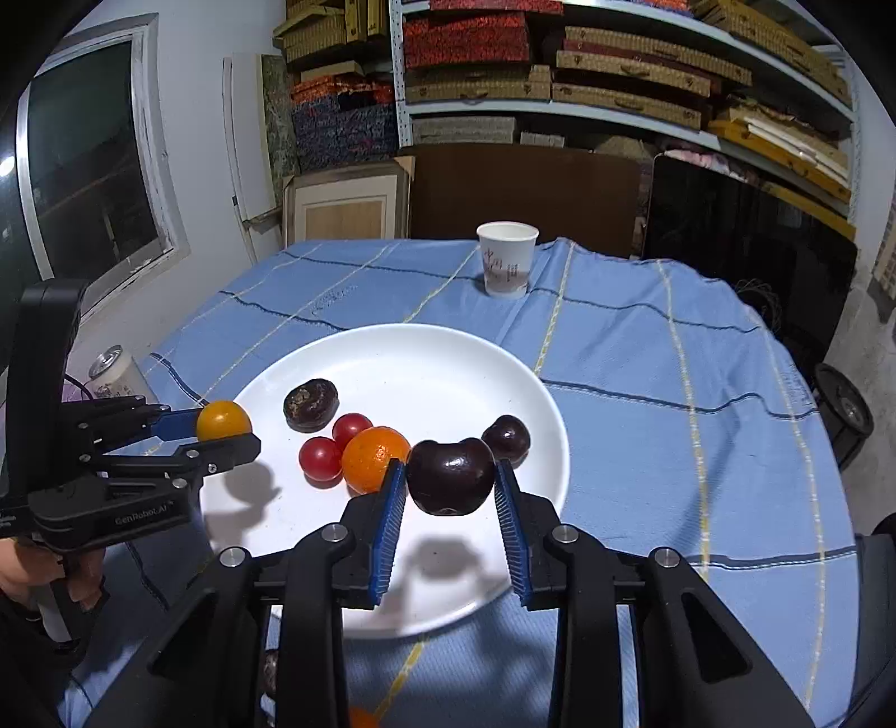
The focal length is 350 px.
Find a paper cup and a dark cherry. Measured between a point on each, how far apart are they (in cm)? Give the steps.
Paper cup: pixel (505, 243), depth ≈ 35.9 cm
Dark cherry: pixel (449, 479), depth ≈ 11.5 cm
Offset in the image plane ≈ 19.6 cm
Depth offset = 35.9 - 11.5 = 24.4 cm
Straight-line distance = sqrt(offset in the image plane^2 + depth offset^2) = sqrt(19.6^2 + 24.4^2) = 31.3 cm
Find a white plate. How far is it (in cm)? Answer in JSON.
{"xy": [430, 382], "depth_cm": 29.1}
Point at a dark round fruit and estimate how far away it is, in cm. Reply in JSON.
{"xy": [312, 402], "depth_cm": 25.1}
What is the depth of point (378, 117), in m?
1.091
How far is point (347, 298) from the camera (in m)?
0.439
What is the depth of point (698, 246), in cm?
85.7
